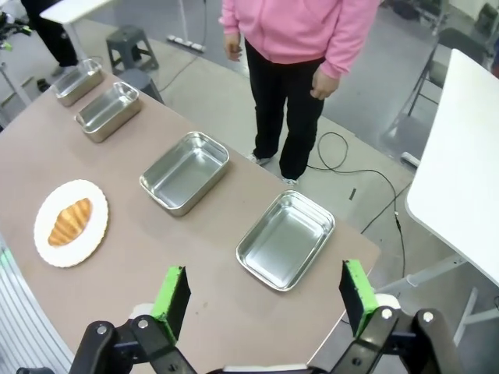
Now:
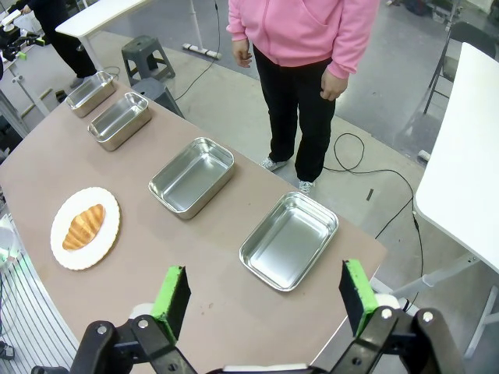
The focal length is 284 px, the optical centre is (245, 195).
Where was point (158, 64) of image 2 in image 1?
[142, 55]
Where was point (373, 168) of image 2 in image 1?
[356, 168]
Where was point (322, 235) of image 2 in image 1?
[317, 235]
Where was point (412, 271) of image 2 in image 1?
[394, 271]
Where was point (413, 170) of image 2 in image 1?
[396, 171]
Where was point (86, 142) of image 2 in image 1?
[71, 132]
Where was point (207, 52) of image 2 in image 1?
[191, 45]
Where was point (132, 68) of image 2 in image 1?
[115, 59]
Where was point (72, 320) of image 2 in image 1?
[56, 319]
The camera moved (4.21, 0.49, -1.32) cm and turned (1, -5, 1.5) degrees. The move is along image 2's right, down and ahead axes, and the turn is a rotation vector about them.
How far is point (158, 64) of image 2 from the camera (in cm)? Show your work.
In image 1: (142, 55)
Lens distortion: too large to triangulate
Depth by eye: about 218.3 cm
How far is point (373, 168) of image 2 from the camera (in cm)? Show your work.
In image 1: (356, 168)
Lens distortion: too large to triangulate
Depth by eye: about 157.4 cm
